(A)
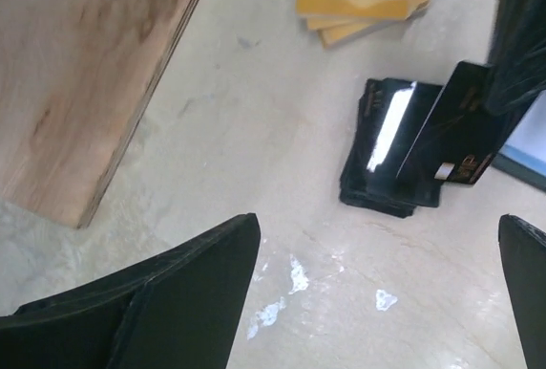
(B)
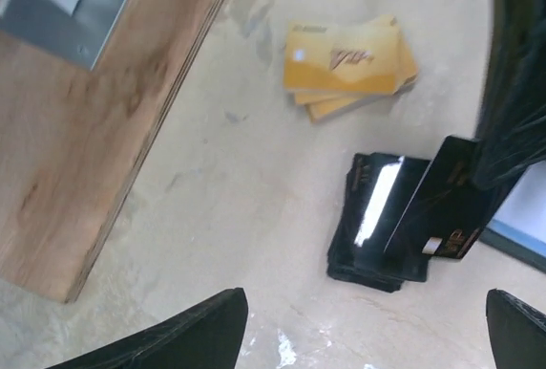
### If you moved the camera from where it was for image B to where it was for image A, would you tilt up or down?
Down.

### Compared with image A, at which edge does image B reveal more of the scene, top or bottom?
Top.

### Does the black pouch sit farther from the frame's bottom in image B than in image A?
No.

